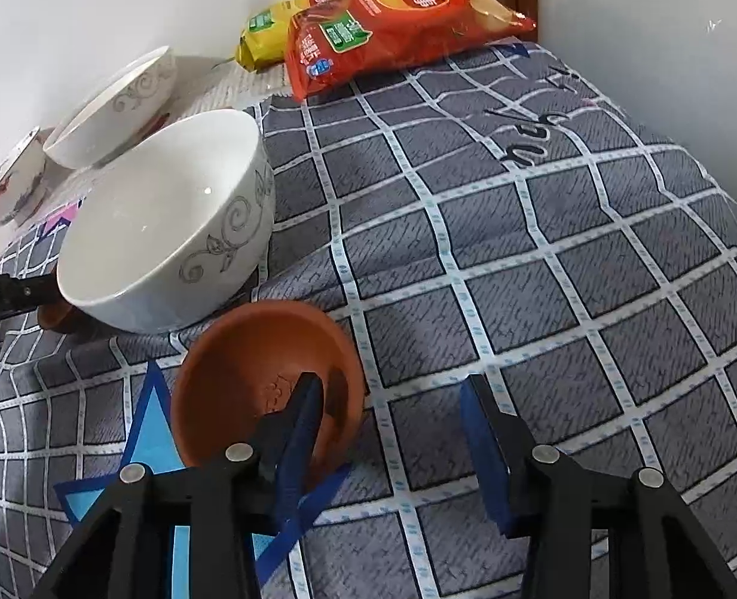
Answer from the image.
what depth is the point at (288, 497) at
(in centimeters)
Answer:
7 centimeters.
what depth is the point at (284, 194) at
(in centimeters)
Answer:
20 centimeters.
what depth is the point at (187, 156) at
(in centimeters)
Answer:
18 centimeters.
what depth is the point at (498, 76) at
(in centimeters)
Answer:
23 centimeters.
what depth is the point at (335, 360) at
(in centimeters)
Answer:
11 centimeters.
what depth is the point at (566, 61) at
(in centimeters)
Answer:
36 centimeters.
